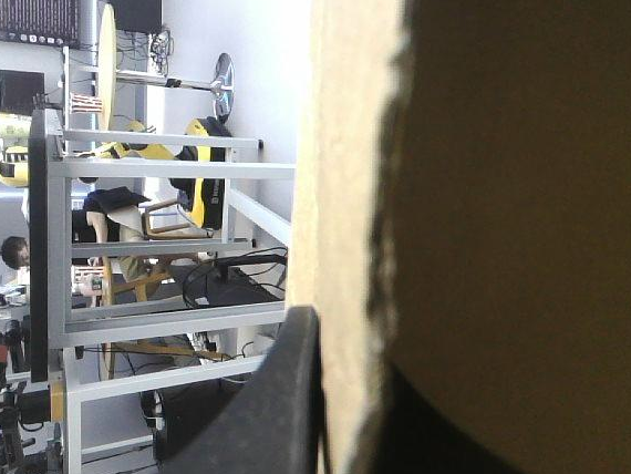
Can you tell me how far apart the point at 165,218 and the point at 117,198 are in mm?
329

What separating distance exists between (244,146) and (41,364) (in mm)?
1618

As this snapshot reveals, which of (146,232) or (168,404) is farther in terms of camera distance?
(146,232)

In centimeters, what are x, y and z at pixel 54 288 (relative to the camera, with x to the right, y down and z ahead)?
(-82.8, 16.2, 177.8)

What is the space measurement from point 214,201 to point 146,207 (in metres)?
0.654

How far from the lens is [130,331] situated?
1.873m

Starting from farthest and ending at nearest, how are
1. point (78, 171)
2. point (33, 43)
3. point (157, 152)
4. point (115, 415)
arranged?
point (33, 43), point (157, 152), point (115, 415), point (78, 171)

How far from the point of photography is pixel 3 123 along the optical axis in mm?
2312

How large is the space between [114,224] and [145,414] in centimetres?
178.0

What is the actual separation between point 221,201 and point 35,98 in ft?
8.033

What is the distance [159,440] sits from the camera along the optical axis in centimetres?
212.6

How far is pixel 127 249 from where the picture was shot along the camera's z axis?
10.553 feet

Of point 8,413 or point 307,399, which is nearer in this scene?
point 307,399

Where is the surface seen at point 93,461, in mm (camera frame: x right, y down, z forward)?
(-879, 886, 2262)

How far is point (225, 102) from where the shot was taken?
3357 mm

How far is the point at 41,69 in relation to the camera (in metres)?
4.662

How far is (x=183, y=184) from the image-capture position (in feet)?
11.458

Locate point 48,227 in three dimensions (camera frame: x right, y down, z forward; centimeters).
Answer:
(-81.1, -3.0, 168.5)

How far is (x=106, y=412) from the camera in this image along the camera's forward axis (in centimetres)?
243.4

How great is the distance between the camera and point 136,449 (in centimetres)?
237.3

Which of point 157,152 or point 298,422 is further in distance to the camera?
point 157,152

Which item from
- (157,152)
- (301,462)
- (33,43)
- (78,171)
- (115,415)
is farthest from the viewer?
(33,43)

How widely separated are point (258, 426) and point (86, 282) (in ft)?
11.454
